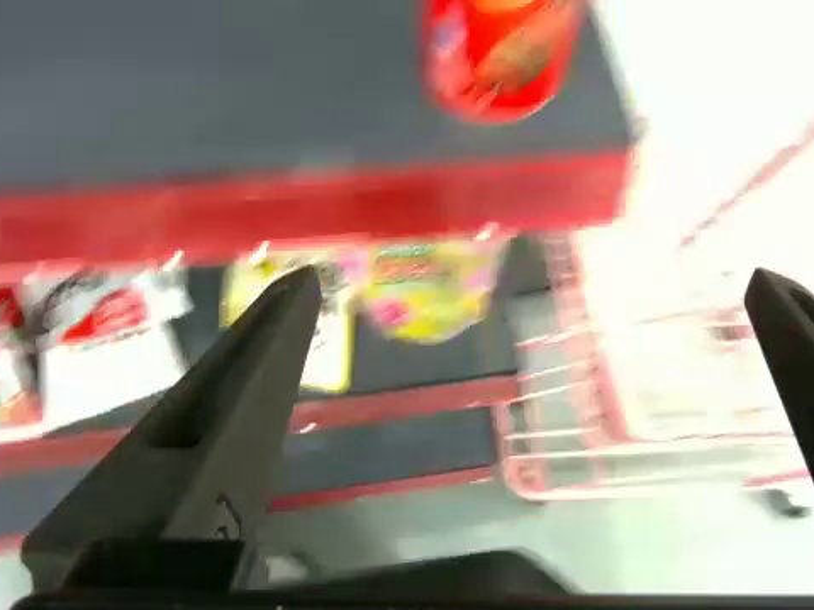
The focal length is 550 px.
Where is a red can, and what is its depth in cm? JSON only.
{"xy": [499, 41], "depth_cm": 22.8}
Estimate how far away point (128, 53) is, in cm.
26.4
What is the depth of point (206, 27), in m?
0.275
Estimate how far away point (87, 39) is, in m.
0.265
